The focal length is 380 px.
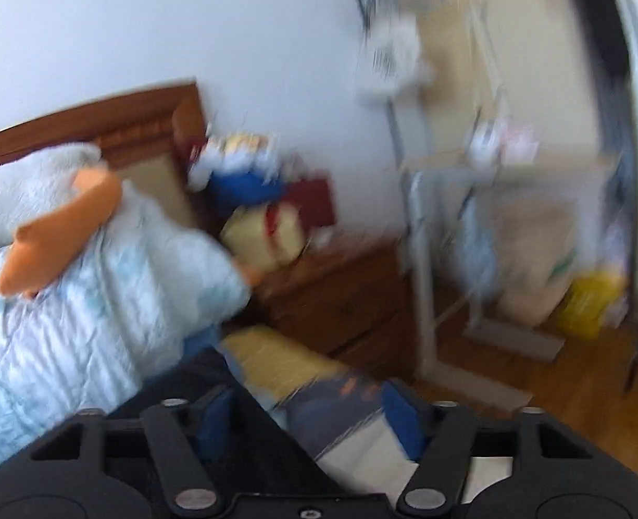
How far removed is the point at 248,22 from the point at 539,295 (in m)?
1.31

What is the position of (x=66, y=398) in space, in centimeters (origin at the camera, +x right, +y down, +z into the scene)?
(-25.4, 13.3, 31.1)

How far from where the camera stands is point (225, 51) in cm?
107.4

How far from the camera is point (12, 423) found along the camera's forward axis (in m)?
0.26

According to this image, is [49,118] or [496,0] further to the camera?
[496,0]

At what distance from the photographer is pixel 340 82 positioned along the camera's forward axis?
1377mm

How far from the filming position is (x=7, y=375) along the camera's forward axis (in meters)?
0.28

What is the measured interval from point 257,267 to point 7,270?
2.216ft

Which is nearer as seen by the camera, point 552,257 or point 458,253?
point 552,257

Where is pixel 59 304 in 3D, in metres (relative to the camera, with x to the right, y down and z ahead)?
(-0.282, 0.042, 0.352)

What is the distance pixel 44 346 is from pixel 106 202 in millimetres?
207

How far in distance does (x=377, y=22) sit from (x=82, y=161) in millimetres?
1282

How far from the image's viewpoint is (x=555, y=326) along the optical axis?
49.35 inches

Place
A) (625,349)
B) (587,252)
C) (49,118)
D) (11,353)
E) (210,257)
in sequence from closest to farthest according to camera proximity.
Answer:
(11,353) → (210,257) → (49,118) → (625,349) → (587,252)

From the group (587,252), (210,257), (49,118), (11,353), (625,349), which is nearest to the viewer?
(11,353)

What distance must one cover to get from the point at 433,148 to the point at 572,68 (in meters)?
0.77

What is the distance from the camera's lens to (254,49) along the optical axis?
3.725 feet

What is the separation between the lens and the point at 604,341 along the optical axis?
1.10m

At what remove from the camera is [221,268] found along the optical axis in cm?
44.9

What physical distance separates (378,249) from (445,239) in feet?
1.91

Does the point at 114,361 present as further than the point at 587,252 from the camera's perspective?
No

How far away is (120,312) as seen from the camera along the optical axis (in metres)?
0.37

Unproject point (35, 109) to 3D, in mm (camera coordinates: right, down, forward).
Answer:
(-717, -409, 746)
